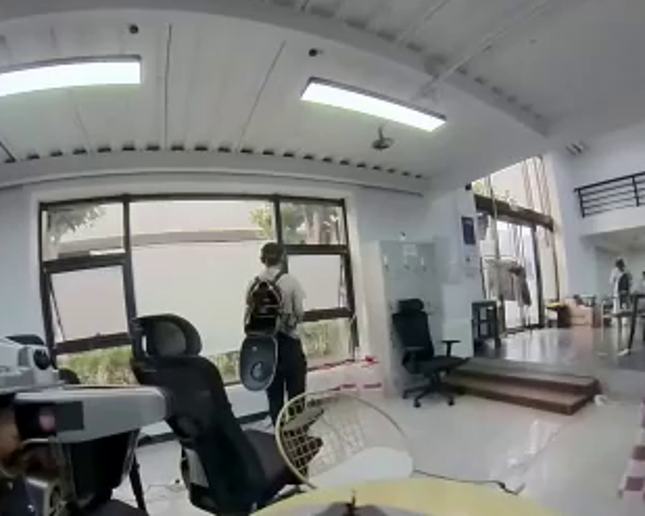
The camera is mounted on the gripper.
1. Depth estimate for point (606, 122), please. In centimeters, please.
around 261.0 cm
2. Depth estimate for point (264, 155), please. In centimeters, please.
around 383.5 cm
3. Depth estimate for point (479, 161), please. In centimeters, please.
around 396.9 cm
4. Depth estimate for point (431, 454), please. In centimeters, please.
around 187.1 cm
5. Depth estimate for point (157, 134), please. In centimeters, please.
around 310.0 cm
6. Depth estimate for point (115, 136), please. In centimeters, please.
around 293.1 cm
